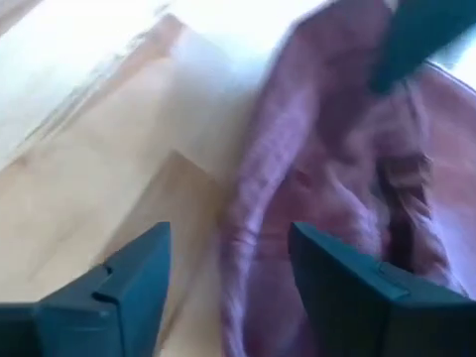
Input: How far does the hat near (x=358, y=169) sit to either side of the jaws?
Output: right by 0.072m
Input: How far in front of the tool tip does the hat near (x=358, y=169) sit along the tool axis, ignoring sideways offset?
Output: 0.071m
